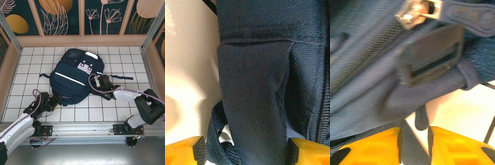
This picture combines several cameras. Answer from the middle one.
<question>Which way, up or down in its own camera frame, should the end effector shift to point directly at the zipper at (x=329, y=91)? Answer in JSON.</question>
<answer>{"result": "up"}</answer>
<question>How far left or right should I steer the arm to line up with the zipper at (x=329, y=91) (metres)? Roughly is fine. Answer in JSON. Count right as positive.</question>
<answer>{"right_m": 0.04}</answer>
